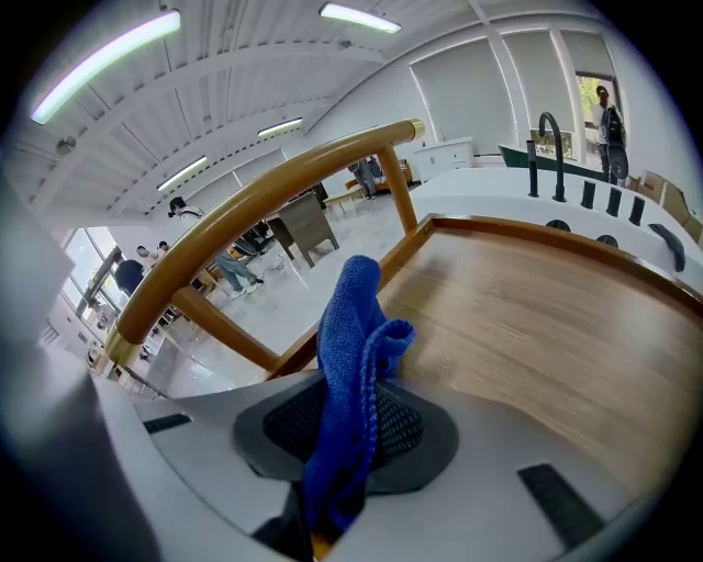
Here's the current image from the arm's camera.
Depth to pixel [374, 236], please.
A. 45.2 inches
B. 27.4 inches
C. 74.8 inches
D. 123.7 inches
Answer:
C
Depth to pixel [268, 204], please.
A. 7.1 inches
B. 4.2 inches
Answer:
B
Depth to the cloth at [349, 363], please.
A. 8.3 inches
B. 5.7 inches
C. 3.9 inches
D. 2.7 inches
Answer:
D
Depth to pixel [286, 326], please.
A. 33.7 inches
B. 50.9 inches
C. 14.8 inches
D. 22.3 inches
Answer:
B
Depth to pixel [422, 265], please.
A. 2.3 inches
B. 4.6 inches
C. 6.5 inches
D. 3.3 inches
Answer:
C
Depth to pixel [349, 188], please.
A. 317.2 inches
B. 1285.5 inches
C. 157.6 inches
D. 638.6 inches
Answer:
C
